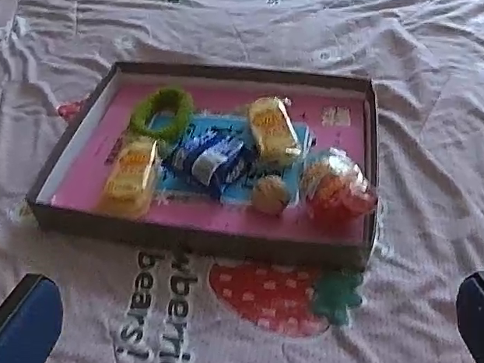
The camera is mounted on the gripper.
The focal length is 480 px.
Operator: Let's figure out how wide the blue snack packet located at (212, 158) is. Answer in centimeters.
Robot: 6.1
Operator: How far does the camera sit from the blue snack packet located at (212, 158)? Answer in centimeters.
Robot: 43.0
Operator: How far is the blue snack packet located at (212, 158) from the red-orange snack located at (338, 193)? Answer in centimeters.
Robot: 12.2
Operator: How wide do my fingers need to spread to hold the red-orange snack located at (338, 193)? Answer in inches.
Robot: 2.1
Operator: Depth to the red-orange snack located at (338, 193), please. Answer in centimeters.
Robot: 37.2
